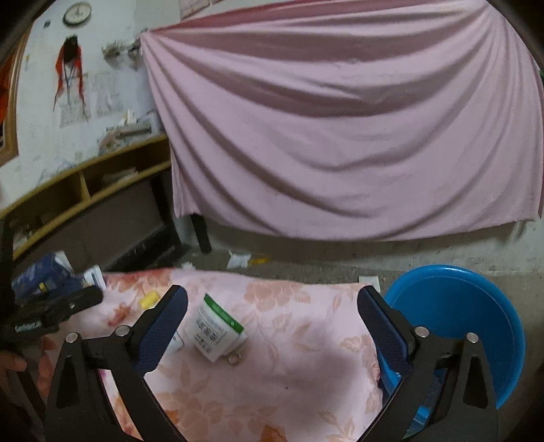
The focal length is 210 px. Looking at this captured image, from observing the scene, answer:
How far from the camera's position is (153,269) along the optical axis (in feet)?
3.644

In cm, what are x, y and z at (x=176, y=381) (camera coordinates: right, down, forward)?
(-8.9, 14.7, 14.3)

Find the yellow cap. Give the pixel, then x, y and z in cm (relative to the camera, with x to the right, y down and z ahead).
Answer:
[150,299], at (-15.9, 9.8, 23.5)

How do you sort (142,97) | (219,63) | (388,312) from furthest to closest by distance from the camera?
(142,97), (219,63), (388,312)

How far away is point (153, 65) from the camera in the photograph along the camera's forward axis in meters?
0.658

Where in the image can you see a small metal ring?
(235, 358)

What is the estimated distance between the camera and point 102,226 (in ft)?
2.834

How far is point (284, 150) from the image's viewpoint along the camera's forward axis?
0.720 meters

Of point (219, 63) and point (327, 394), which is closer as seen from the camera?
point (327, 394)

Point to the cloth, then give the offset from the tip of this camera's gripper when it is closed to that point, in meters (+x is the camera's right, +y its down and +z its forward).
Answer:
(289, 373), offset (0.016, 0.088, 0.016)

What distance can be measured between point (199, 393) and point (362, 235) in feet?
2.336

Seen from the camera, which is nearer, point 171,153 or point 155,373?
point 155,373

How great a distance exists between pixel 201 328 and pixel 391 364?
0.575 ft

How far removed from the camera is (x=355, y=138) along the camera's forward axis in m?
0.625

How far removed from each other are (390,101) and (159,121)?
1.002m

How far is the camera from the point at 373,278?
850mm

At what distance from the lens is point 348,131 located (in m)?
0.625

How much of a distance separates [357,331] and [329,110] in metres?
0.677

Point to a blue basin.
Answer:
(459,323)

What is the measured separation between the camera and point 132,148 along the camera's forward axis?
66.0cm

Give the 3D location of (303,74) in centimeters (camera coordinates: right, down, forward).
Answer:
(11.5, -52.0, 57.3)
